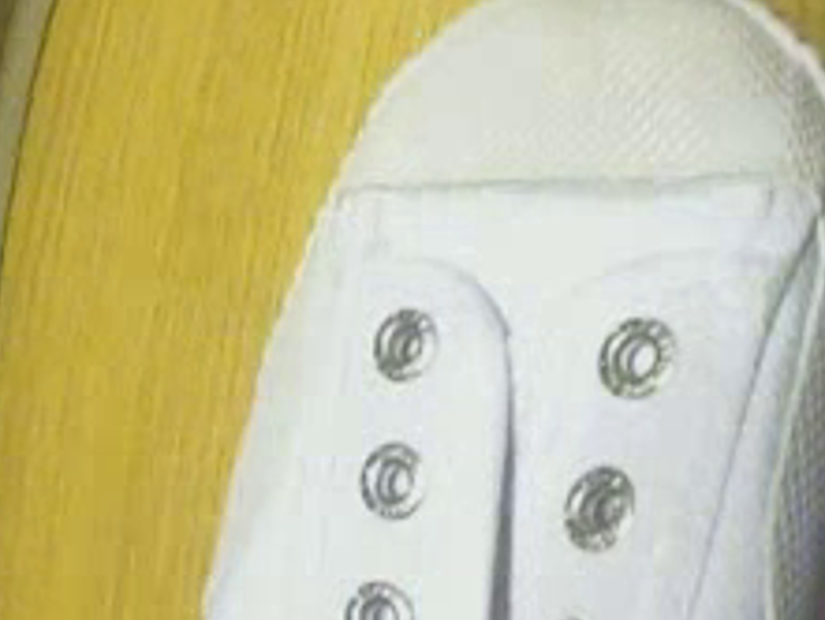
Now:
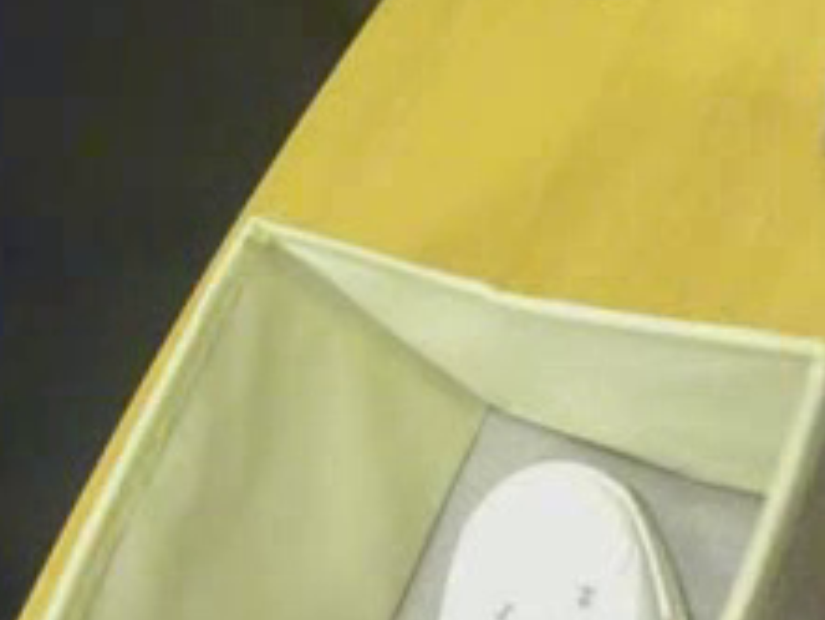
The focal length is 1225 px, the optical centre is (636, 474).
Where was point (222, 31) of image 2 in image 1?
out of view
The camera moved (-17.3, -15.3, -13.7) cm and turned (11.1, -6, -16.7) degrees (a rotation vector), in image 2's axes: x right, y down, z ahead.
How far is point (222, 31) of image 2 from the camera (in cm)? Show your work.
In image 1: out of view, so can't triangulate
Estimated depth ≈ 99.2 cm
